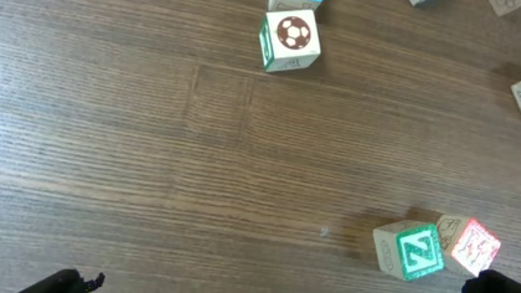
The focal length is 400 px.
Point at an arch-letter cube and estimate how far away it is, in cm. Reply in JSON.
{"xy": [407, 238], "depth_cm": 25.0}
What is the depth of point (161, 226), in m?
0.25
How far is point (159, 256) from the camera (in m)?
0.24
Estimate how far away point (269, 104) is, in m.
0.27
